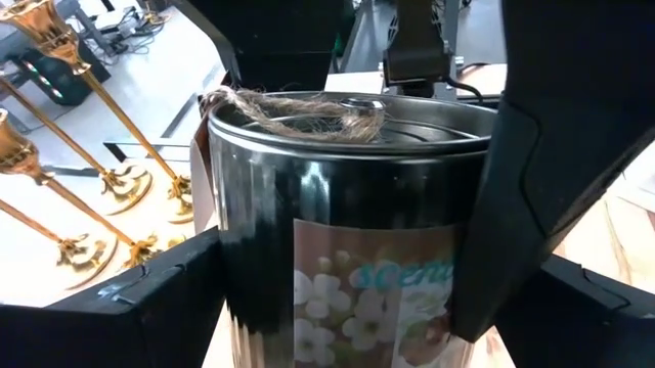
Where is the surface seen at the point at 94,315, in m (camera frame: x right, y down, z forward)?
(-0.029, 0.016, 0.041)

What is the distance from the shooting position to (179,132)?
6.523 feet

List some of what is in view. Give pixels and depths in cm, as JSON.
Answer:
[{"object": "silver tin jar", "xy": [348, 235], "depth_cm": 5.9}]

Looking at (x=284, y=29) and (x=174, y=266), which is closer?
(x=174, y=266)

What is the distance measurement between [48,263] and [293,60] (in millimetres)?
352

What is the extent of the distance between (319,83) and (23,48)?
321.7 cm

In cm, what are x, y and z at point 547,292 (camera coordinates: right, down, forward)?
(4.4, 2.1, 6.7)

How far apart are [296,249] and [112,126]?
2.596m

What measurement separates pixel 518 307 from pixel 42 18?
0.947 feet

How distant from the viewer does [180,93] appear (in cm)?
228.9

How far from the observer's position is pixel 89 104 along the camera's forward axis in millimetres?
2492

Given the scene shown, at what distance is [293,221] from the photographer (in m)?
0.062

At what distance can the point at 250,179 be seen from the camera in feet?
0.207

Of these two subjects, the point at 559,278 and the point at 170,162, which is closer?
the point at 559,278

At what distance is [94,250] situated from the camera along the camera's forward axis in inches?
12.08

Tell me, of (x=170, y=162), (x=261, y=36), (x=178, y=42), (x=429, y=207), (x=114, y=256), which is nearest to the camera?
(x=429, y=207)

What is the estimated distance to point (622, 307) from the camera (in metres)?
0.056

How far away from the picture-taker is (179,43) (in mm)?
2888
